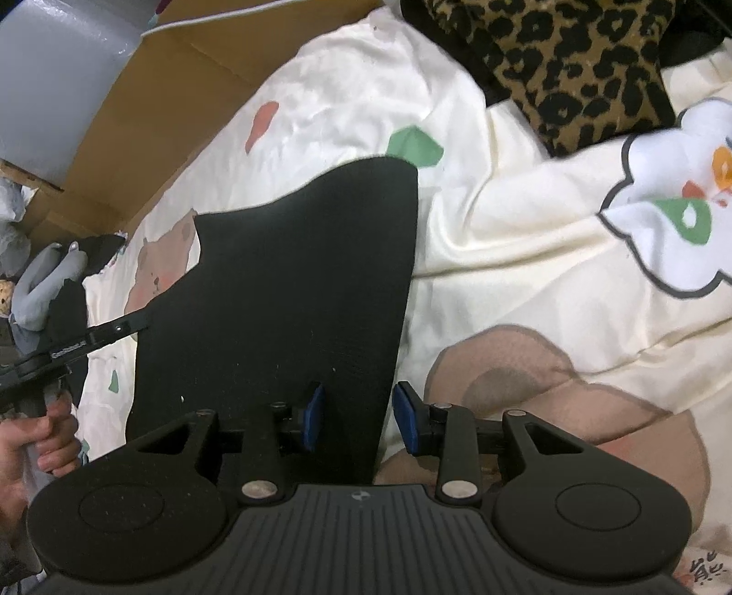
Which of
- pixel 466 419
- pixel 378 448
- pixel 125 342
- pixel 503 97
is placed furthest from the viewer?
pixel 125 342

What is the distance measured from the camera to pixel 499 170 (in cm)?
17.2

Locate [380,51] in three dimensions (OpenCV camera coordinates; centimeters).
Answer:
(1.7, -24.4, 25.6)

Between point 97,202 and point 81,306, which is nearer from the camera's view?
point 81,306

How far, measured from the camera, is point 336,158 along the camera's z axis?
0.846 ft

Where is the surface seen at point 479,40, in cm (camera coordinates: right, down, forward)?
(7.4, -17.1, 15.7)

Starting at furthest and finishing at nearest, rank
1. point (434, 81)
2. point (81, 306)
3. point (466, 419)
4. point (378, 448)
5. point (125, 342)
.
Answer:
point (81, 306) > point (125, 342) > point (434, 81) > point (378, 448) > point (466, 419)

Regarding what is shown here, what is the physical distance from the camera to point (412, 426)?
9.6 cm

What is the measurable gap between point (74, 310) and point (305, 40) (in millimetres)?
659

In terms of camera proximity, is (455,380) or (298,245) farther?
(298,245)

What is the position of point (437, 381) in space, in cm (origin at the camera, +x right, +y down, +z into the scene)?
(3.5, 3.4, 15.6)

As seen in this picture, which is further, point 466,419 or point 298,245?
point 298,245

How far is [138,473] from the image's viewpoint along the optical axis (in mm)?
52

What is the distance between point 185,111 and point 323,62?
296 millimetres

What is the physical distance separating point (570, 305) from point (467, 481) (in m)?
0.109

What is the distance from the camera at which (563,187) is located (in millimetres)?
144

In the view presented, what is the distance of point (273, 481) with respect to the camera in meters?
0.057

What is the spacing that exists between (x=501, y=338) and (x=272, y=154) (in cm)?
29.1

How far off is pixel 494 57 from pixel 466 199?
0.338ft

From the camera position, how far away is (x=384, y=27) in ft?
0.879

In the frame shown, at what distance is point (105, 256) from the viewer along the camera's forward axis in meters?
0.624

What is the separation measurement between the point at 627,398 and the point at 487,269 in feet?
0.312

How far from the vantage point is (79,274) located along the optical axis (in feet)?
1.910
